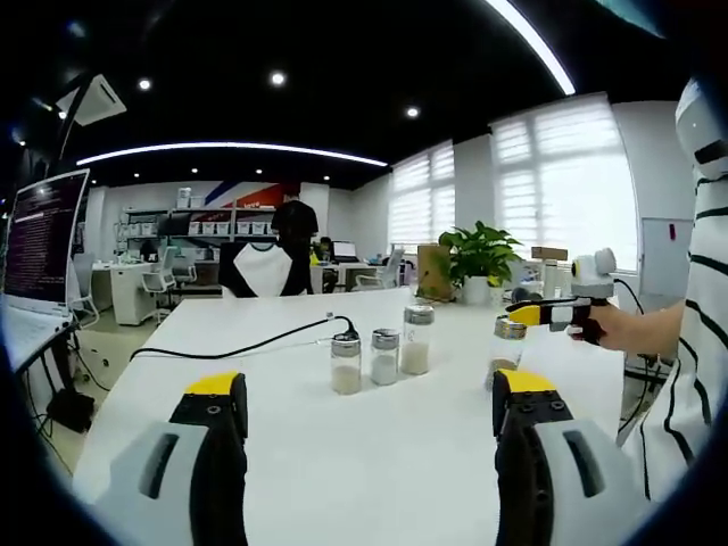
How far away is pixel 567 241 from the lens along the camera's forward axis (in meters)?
1.748

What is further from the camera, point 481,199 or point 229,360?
point 481,199

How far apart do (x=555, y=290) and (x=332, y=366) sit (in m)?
1.126

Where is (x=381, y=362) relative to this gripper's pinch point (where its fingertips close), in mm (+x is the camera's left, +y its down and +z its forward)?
(-19, 96, 237)

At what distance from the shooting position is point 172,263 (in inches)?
93.88

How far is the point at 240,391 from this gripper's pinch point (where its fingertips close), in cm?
6.9

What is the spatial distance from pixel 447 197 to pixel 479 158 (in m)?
0.775

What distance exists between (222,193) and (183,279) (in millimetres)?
2294

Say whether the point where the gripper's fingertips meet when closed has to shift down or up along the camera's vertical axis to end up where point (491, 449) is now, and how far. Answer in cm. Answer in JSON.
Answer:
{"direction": "down", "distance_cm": 15.8}

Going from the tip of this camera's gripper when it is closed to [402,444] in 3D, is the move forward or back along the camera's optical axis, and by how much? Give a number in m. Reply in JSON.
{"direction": "forward", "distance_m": 0.099}

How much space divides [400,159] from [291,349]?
170.11 inches

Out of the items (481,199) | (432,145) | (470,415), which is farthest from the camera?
(432,145)

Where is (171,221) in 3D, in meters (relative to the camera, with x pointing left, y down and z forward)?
(2.915, -0.711, 2.512)

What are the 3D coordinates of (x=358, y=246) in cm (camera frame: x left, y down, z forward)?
(29.5, -55.6, 554.2)

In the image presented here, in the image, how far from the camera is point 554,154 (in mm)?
1724

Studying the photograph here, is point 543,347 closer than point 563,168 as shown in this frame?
Yes

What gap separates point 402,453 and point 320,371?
9.25 inches

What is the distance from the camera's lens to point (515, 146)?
7.001 feet

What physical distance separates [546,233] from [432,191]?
195.7 centimetres

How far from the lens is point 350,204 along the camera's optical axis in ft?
18.771

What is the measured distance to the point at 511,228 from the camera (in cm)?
232.4

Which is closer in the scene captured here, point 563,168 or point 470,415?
point 470,415

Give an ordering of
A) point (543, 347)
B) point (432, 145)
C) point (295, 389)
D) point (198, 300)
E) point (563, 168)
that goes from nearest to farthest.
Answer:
point (295, 389) < point (543, 347) < point (198, 300) < point (563, 168) < point (432, 145)

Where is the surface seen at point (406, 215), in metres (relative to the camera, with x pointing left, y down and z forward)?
(-0.613, -0.955, 4.079)

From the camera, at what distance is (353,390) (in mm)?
337

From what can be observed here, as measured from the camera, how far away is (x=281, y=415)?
26.2 centimetres

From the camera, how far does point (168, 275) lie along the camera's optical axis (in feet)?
7.481
